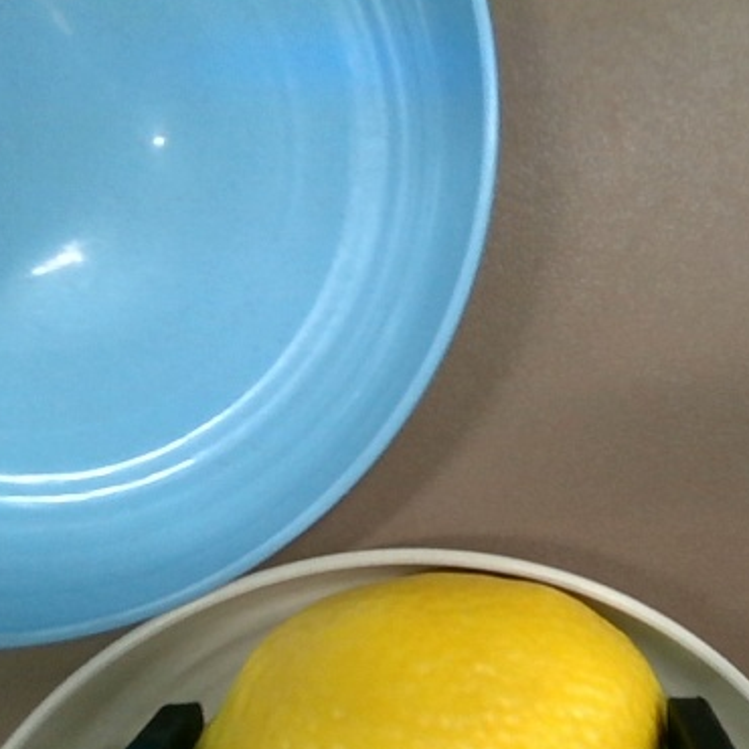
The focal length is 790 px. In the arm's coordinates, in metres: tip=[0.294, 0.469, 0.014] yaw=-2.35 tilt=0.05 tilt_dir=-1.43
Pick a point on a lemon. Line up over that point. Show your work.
Lemon: at (434, 739)
Where the gripper would land: (439, 711)
Offset right in the picture ≈ 0.000 m
Offset up in the picture ≈ 0.016 m, ignoring height (the point only appears below the landing spot because of the viewpoint)
Picture right, in the arm's axes = (cos(yaw), sin(yaw)) = (cos(-2.35), sin(-2.35)) = (-0.703, -0.711)
Picture up, in the arm's axes = (-sin(yaw), cos(yaw)) = (0.711, -0.703)
Move = offset right × picture right + offset up × picture up = 0.000 × (-0.703, -0.711) + 0.016 × (0.711, -0.703) = (0.011, -0.011) m
Target = tip + move = (0.294, 0.469) + (0.011, -0.011) = (0.305, 0.458) m
Distance to move = √(0.011² + (-0.011)²) = 0.016 m
Lined up before the move (within 0.02 m)? 0.016 < 0.02, so yes
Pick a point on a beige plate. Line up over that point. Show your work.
Beige plate: at (747, 717)
Where the gripper would land: (439, 711)
Offset right in the picture ≈ 0.064 m
Offset up in the picture ≈ -0.003 m
Picture right, in the arm's axes = (cos(yaw), sin(yaw)) = (cos(-2.35), sin(-2.35)) = (-0.703, -0.711)
Picture up, in the arm's axes = (-sin(yaw), cos(yaw)) = (0.711, -0.703)
Move = offset right × picture right + offset up × picture up = 0.064 × (-0.703, -0.711) + (-0.003) × (0.711, -0.703) = (-0.047, -0.043) m
Target = tip + move = (0.294, 0.469) + (-0.047, -0.043) = (0.247, 0.426) m
Distance to move = √((-0.047)² + (-0.043)²) = 0.064 m
Lined up before the move (within 0.02 m)? 0.064 ≥ 0.02, so no
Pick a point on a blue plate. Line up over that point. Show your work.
Blue plate: at (140, 241)
Where the gripper would land: (439, 711)
Offset right in the picture ≈ -0.061 m
Offset up in the picture ≈ 0.099 m
Picture right, in the arm's axes = (cos(yaw), sin(yaw)) = (cos(-2.35), sin(-2.35)) = (-0.703, -0.711)
Picture up, in the arm's axes = (-sin(yaw), cos(yaw)) = (0.711, -0.703)
Move = offset right × picture right + offset up × picture up = -0.061 × (-0.703, -0.711) + 0.099 × (0.711, -0.703) = (0.113, -0.026) m
Target = tip + move = (0.294, 0.469) + (0.113, -0.026) = (0.407, 0.443) m
Distance to move = √(0.113² + (-0.026)²) = 0.116 m
Lined up before the move (within 0.02 m)? 0.116 ≥ 0.02, so no
